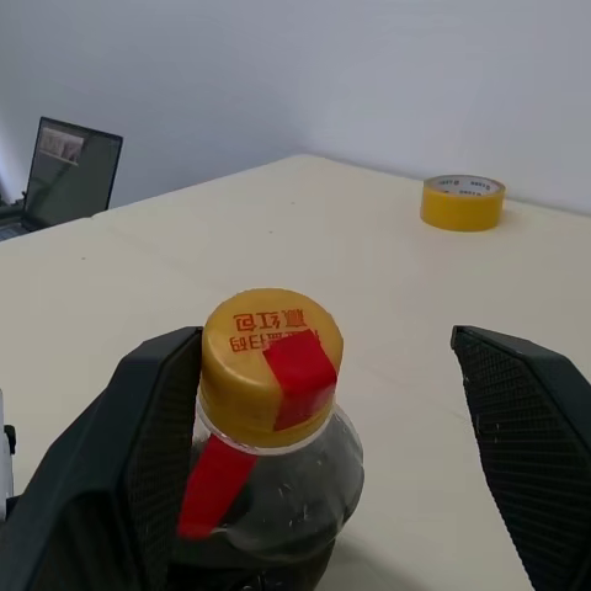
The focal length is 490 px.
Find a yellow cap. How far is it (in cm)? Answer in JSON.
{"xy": [240, 387], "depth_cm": 8.9}
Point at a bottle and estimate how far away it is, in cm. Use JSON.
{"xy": [298, 483], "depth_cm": 11.8}
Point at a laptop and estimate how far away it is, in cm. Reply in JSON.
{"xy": [76, 159], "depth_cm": 89.6}
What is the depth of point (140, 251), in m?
0.554
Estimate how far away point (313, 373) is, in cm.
9.2
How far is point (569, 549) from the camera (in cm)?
6.6
